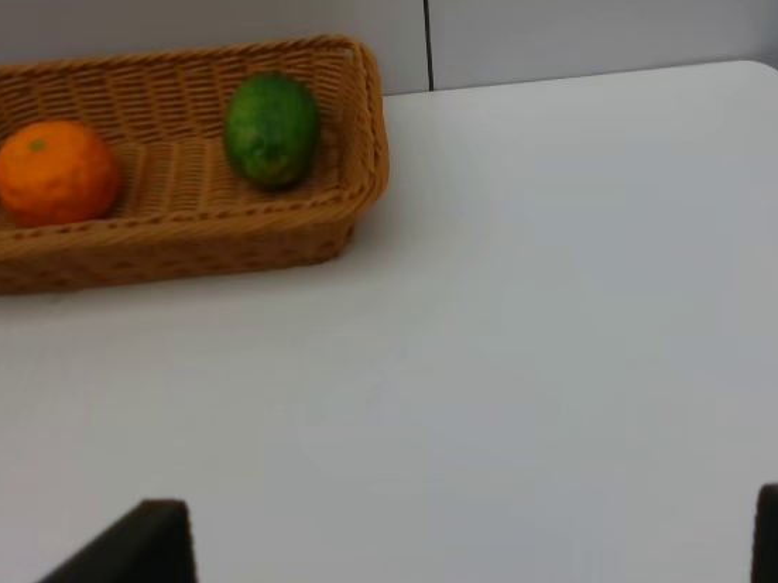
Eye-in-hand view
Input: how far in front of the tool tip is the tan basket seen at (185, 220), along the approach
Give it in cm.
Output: 33.3
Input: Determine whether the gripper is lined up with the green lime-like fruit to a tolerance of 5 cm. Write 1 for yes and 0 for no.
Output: 0
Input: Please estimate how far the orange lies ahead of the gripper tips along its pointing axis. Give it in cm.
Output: 37.5
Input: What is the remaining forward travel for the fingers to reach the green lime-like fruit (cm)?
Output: 40.0
